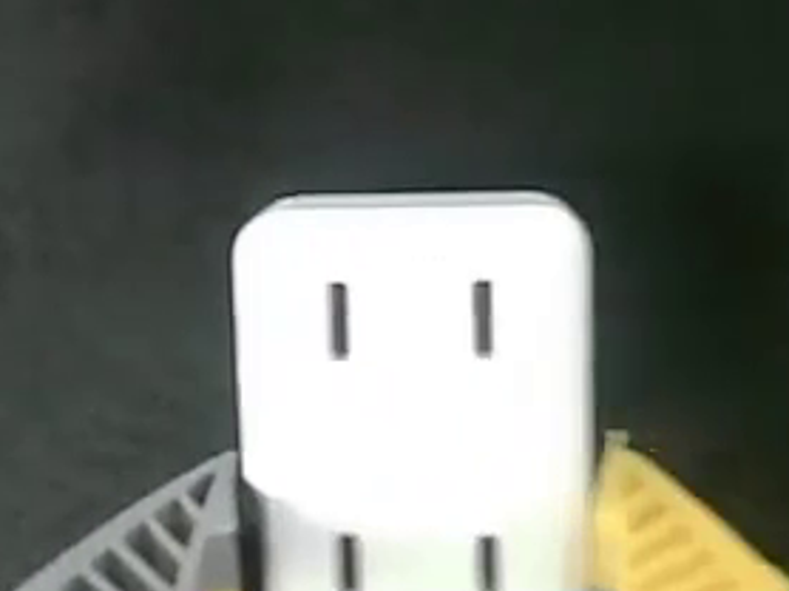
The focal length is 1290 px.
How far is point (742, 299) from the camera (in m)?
0.132
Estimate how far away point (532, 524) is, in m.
0.118
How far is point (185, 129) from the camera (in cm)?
13.5
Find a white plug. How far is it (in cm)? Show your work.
Location: (412, 331)
Opposite edges: (256, 501), (588, 493)
Apparent span = sqrt((588 - 256)**2 + (501 - 493)**2) = 332 px
Physical span ~ 3.1 cm
Depth = focal length * physical span / apparent span = 1290 * 3.1 / 332 = 12.0 cm
